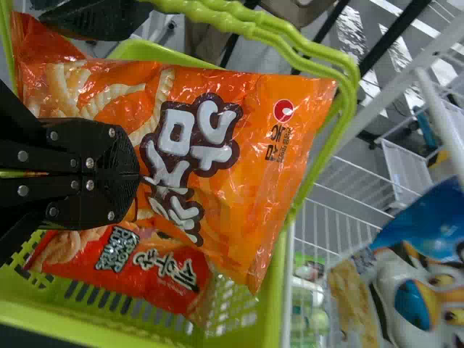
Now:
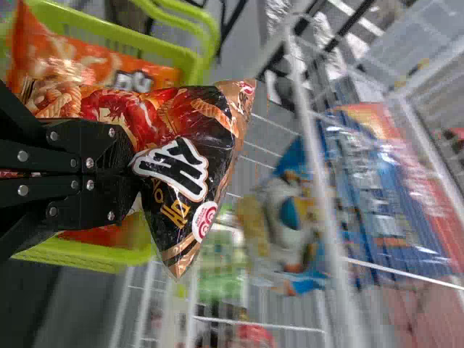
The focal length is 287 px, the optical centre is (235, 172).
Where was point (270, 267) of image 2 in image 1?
out of view
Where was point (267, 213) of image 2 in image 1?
[377, 296]
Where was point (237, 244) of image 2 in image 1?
[316, 304]
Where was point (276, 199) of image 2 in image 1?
[392, 280]
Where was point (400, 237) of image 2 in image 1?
out of view
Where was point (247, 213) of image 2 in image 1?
[345, 287]
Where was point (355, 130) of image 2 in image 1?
out of view
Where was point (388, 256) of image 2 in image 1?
out of view
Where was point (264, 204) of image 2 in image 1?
[373, 282]
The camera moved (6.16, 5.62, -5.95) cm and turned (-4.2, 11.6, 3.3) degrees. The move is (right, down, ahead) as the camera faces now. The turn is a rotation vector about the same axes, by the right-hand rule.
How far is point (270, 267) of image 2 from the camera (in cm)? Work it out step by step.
Same point in image 1: out of view, so can't triangulate
Estimated depth ≈ 43.4 cm
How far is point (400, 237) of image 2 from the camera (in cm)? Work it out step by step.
Same point in image 1: out of view, so can't triangulate
Estimated depth ≈ 35.1 cm
